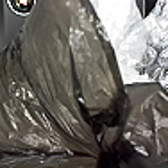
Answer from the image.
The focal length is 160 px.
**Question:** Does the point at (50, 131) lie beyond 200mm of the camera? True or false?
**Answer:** False.

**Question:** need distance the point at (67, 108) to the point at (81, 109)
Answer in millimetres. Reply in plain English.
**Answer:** I get 11mm.

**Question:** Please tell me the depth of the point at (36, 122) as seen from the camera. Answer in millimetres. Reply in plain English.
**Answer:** It's about 130mm away.

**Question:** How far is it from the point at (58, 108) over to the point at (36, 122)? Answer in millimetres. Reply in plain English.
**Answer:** They're about 23mm apart.

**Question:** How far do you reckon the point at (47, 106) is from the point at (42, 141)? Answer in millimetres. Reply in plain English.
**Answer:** It's about 28mm.

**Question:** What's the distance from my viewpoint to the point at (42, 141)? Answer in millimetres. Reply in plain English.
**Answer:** Somewhere near 128mm.

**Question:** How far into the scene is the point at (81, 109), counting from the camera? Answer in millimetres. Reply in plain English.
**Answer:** 124mm or so.

